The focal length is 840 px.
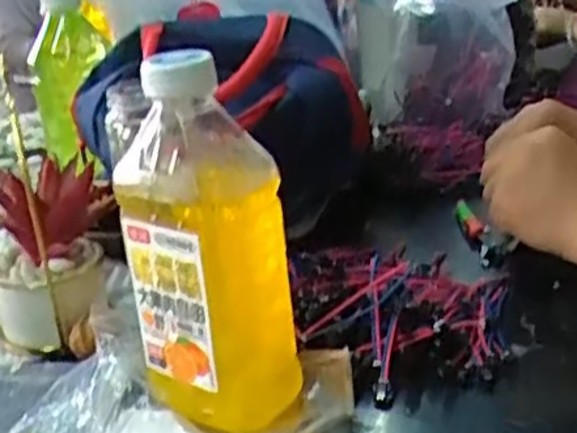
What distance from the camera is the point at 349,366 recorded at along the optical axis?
0.53 metres

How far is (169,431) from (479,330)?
0.713ft

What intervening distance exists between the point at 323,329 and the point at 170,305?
117mm

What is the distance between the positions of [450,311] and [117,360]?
0.747 ft

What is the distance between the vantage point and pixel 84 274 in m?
0.65

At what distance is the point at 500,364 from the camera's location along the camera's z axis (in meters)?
0.55

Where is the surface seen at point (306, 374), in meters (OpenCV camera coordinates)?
(0.012, 0.105, 0.554)

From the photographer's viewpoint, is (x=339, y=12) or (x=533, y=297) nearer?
(x=533, y=297)

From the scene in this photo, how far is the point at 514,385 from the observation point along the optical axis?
1.748ft

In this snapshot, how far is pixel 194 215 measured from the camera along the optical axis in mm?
470

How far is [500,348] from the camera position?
0.56 metres

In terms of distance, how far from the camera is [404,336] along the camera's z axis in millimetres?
557

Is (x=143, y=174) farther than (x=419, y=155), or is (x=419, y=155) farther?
(x=419, y=155)

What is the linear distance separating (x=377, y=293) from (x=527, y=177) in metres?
0.15

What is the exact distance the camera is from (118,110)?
593mm

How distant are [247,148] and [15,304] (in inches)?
9.54

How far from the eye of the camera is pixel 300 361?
0.55 meters

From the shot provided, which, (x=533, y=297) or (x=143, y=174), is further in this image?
(x=533, y=297)

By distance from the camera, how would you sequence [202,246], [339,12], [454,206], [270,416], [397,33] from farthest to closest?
[339,12]
[397,33]
[454,206]
[270,416]
[202,246]

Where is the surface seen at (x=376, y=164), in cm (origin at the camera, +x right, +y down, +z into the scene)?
(8.2, -4.9, 78.2)

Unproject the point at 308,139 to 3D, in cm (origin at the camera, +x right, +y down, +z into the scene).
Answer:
(1.7, -6.7, 72.4)

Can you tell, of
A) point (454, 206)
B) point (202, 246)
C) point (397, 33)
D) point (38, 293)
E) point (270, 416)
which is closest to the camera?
point (202, 246)

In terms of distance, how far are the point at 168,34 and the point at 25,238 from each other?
0.799 feet
